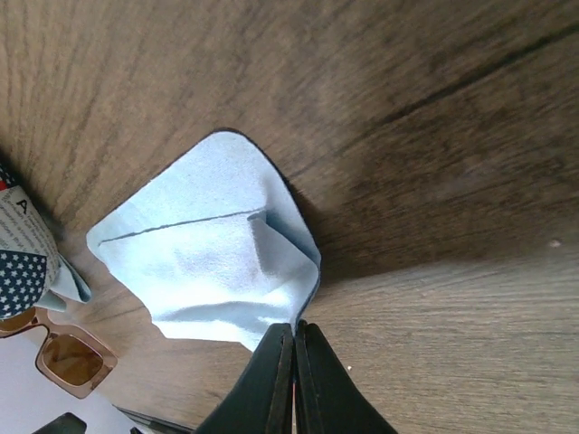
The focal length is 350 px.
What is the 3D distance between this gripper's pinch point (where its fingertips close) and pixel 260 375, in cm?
3.1

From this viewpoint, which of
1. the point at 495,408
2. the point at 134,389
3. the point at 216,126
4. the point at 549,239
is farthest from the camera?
the point at 134,389

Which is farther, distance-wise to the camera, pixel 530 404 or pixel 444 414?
pixel 444 414

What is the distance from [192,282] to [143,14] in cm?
9.5

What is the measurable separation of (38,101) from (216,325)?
0.102m

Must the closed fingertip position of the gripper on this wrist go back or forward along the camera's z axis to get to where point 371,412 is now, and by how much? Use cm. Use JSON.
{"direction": "back", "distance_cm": 4.1}

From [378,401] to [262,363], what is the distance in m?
0.092

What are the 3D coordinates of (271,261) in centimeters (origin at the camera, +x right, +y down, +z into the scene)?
(-0.5, 1.3, 10.2)

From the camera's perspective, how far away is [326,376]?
65mm

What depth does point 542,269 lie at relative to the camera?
6.9 cm

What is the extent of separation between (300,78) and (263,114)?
0.042 ft

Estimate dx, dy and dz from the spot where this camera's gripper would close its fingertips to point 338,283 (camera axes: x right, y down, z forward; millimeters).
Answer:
(13, -15, 7)

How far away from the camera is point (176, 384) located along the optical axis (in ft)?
0.972

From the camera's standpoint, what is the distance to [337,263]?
0.317 ft

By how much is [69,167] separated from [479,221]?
5.46 inches

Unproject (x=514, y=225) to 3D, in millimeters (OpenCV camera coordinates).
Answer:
(43, 2, 66)

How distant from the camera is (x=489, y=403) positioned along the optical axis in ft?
0.347

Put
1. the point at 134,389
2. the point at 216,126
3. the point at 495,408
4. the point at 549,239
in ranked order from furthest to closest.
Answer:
the point at 134,389, the point at 495,408, the point at 216,126, the point at 549,239

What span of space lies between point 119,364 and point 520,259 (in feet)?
1.295

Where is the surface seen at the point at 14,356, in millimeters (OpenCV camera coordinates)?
(-493, 253, 631)

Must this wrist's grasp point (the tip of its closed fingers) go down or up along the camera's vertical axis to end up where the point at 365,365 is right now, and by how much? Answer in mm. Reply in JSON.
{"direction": "down", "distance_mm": 19}

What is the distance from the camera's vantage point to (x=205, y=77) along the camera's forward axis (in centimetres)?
7.7

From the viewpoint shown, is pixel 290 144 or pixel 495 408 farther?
pixel 495 408

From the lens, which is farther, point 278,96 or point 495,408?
point 495,408

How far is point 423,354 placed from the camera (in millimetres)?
105

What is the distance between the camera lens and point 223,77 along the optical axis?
0.075 metres

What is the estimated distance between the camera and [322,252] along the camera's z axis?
0.096m
